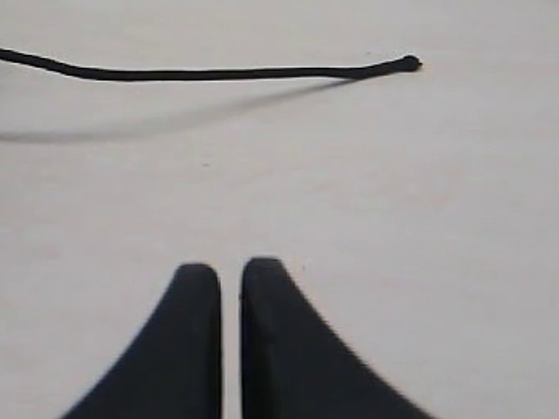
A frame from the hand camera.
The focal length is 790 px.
**Question:** Estimate depth: the surface at (x=265, y=28).
**Answer:** 60.6cm

**Question:** So is the surface at (x=261, y=102) further from the camera than 24cm, would you say?
**Answer:** yes

**Question:** Looking at this photo, what's the depth of the surface at (x=110, y=306)?
**Answer:** 36.9cm

**Question:** How far is the surface at (x=157, y=82) from me, looking through this camera?
**Answer:** 53.2cm

**Question:** From this vantage point, how far off is the surface at (x=97, y=112)?
**Answer:** 49.8cm

